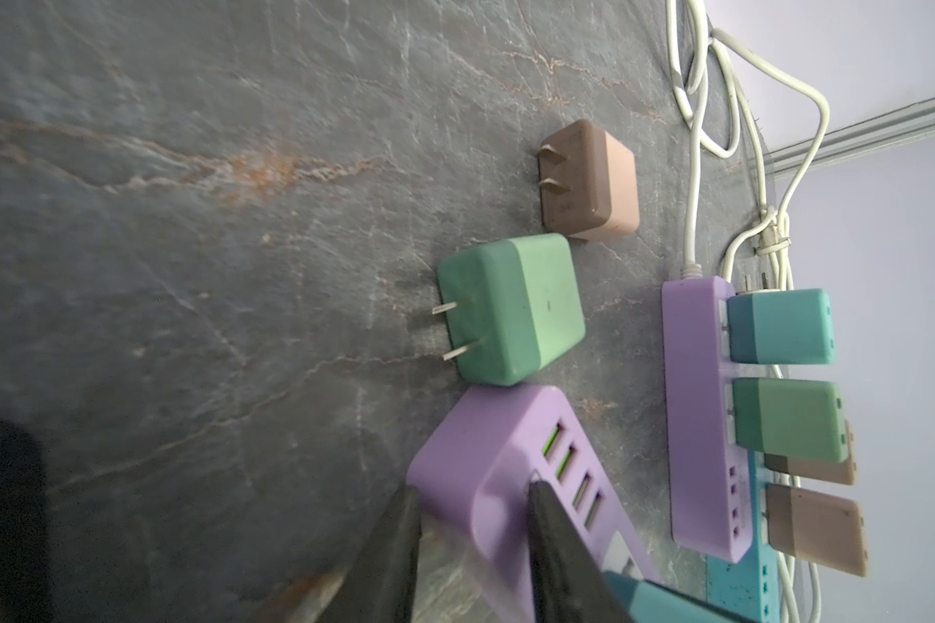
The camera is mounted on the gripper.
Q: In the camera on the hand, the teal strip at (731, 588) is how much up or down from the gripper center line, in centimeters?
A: Down by 18.1 cm.
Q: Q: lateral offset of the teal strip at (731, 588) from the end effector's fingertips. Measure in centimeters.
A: Right by 18.3 cm.
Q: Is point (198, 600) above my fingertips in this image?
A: No.
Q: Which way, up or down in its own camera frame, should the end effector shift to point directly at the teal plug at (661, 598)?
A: Down.
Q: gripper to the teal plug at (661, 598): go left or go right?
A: Right.
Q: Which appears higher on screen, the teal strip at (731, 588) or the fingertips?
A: The fingertips.
